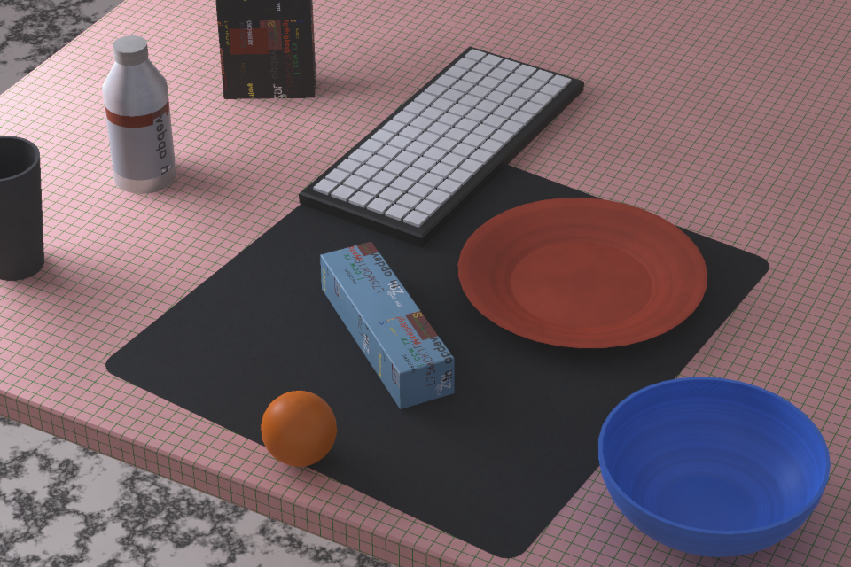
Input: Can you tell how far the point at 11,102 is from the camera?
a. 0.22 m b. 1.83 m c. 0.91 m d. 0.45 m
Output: b. 1.83 m
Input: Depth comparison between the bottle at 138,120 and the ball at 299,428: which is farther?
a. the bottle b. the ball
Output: a. the bottle
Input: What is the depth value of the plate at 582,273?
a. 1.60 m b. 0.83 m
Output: a. 1.60 m
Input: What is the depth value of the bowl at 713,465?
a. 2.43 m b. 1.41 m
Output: b. 1.41 m
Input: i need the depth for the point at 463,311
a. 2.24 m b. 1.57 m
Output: b. 1.57 m
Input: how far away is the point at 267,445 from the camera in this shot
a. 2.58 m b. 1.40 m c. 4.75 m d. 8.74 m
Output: b. 1.40 m
